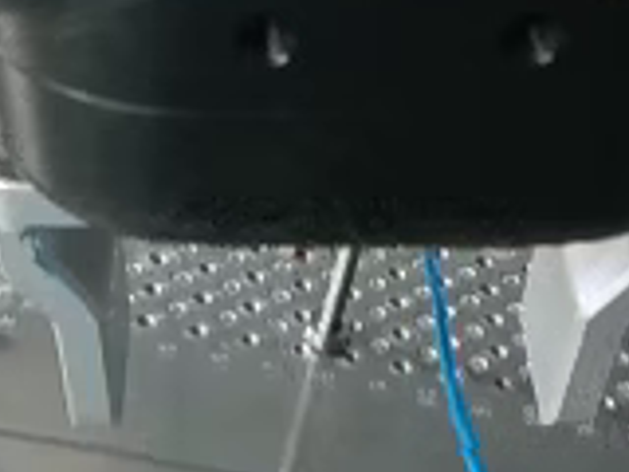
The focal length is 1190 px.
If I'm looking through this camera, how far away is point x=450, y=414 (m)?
0.442 m.

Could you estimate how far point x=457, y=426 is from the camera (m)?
0.435 m.

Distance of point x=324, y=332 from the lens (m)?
0.457 m.

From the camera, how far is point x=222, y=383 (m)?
0.429 m.

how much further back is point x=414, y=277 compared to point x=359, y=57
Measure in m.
0.428 m.

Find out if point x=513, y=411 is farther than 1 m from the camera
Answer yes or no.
No.

